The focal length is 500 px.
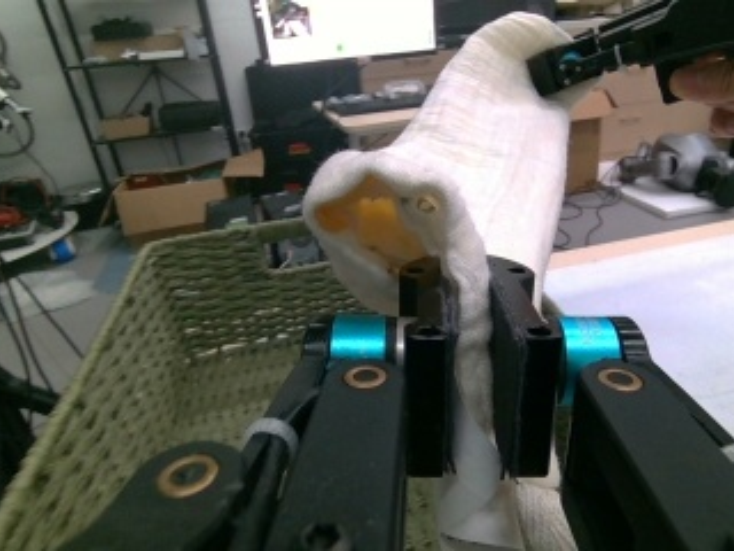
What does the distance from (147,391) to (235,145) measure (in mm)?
2794

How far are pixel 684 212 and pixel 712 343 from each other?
2.211 metres

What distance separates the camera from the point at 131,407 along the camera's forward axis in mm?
314

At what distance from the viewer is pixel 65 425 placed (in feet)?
0.778

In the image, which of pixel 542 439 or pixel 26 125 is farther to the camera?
pixel 26 125

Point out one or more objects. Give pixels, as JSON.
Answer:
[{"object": "cloth", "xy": [466, 196]}]

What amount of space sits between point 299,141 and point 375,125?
143.5cm

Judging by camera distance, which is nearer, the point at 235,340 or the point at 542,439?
the point at 542,439

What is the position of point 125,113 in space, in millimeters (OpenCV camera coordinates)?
(-1403, -945, 3038)

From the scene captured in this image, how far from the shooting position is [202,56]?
2.803 m

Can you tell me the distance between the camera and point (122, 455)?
28.8 centimetres

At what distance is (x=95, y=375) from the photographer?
277 mm

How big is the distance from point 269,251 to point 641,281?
384mm

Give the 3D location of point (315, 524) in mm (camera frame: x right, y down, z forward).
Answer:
(-5, 24, 48)

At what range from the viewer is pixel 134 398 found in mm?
319

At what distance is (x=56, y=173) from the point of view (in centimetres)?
297.8

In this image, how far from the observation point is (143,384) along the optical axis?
34.1cm
